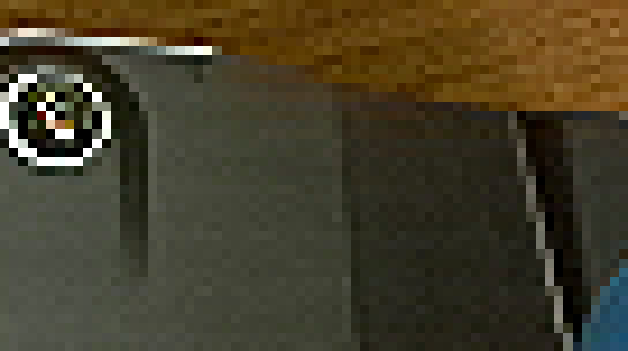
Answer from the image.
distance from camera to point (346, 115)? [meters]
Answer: 0.624 m.
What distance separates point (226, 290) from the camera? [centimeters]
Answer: 49.0 cm.
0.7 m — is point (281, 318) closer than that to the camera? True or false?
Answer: True.
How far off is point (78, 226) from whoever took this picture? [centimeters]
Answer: 47.8 cm.
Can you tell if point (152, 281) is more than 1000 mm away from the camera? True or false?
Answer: False.
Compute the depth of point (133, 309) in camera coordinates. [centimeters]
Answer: 47.1 cm.
